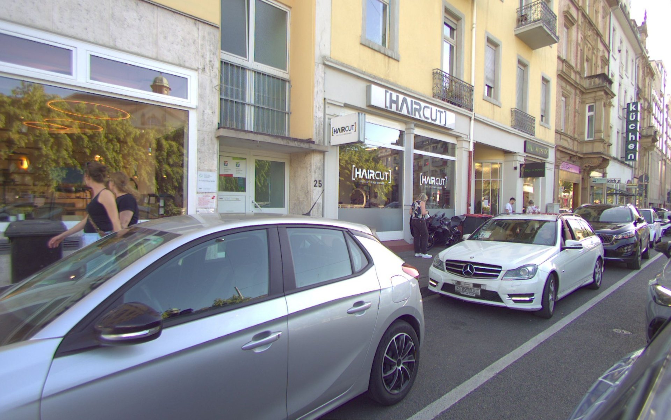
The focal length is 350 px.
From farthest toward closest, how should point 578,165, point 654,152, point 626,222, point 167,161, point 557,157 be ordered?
1. point 654,152
2. point 578,165
3. point 557,157
4. point 626,222
5. point 167,161

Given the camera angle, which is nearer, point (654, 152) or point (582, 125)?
point (582, 125)

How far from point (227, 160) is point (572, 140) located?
2054 centimetres

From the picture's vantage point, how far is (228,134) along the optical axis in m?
6.22

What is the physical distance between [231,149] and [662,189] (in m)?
59.9

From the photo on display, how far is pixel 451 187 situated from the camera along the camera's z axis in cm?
1206

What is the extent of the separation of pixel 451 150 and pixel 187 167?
29.5 ft

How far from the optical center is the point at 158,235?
186cm

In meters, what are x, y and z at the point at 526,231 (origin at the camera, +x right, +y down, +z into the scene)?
(4.24, 0.53, 7.52)

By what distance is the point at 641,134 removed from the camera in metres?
28.6

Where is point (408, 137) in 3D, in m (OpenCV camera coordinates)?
(2.25, -1.93, 10.15)

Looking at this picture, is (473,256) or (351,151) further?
(351,151)

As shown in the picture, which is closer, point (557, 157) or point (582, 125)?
point (557, 157)

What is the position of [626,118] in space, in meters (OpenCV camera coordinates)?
(25.19, -7.19, 29.53)

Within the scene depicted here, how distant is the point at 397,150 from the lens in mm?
9983

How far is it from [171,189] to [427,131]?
7566 millimetres

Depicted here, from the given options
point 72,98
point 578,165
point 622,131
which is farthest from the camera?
point 622,131

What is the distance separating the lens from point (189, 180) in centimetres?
600

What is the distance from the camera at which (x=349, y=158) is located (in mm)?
15574

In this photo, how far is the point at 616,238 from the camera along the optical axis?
28.8 feet

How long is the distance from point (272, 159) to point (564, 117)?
1886 centimetres

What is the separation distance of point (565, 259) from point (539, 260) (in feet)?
2.62

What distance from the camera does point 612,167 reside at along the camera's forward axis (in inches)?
1048
